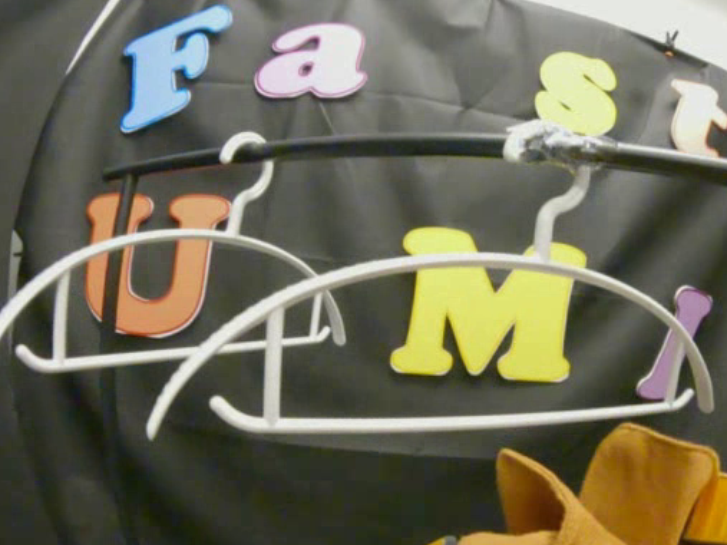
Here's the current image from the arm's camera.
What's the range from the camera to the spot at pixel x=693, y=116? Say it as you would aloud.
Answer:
Seventy-seven centimetres
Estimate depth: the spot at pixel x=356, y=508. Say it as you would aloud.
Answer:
Seventy-four centimetres
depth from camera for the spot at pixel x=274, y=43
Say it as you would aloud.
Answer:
Eighty-four centimetres
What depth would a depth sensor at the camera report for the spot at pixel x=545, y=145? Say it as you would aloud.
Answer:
Twenty-two centimetres
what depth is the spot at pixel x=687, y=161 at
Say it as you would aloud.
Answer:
Nineteen centimetres
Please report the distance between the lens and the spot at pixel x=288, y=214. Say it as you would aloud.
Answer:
Eighty centimetres
